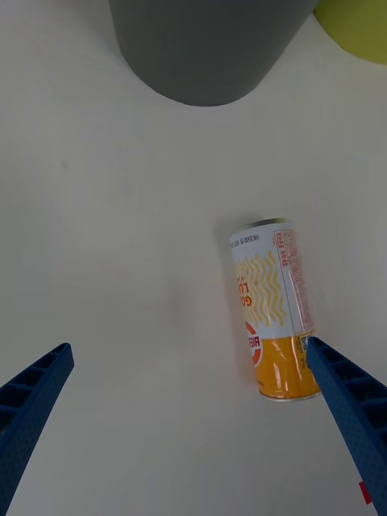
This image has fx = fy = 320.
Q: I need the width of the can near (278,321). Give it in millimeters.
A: 50 millimeters.
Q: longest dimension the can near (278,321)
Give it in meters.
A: 0.130 meters.
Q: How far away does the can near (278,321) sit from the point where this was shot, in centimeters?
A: 23.0 centimeters.
